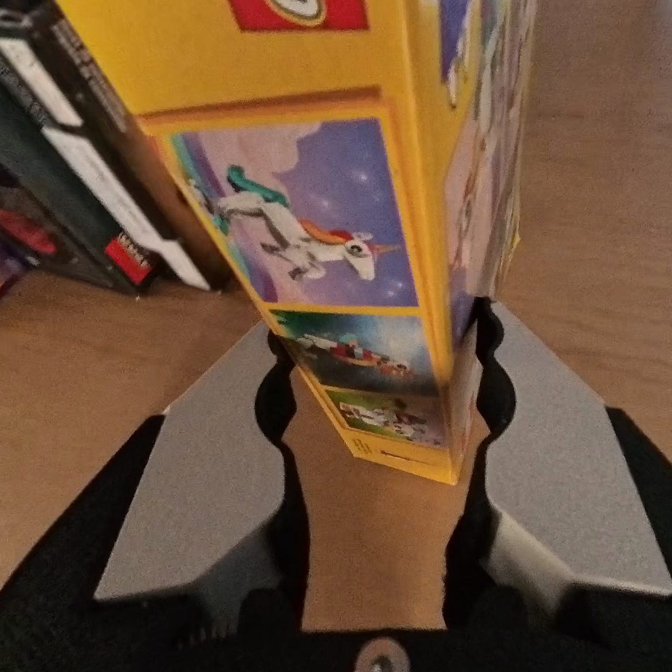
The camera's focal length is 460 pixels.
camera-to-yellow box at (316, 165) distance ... 69 mm.
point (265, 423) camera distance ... 98 mm.
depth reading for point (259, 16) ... 54 mm.
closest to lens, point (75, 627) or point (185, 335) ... Point (75, 627).
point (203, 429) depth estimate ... 90 mm.
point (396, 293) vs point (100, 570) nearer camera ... Point (100, 570).
